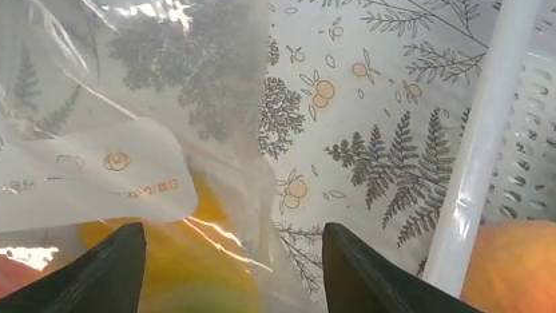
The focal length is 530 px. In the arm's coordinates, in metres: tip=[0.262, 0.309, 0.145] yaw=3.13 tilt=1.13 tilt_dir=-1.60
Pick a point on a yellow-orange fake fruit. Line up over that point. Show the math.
Yellow-orange fake fruit: at (199, 304)
Where the gripper would land: (225, 267)
Offset right in the picture ≈ -0.012 m
Offset up in the picture ≈ -0.018 m
Picture right, in the arm's axes = (cos(yaw), sin(yaw)) = (cos(3.13), sin(3.13)) = (-1.000, 0.012)
Picture up, in the arm's axes = (-sin(yaw), cos(yaw)) = (-0.012, -1.000)
Move = offset right × picture right + offset up × picture up = -0.012 × (-1.000, 0.012) + (-0.018) × (-0.012, -1.000) = (0.012, 0.018) m
Target = tip + move = (0.262, 0.309) + (0.012, 0.018) = (0.274, 0.327) m
Distance to move = √(0.012² + 0.018²) = 0.022 m
Lined up already (within 0.02 m)? 0.022 ≥ 0.02, so no
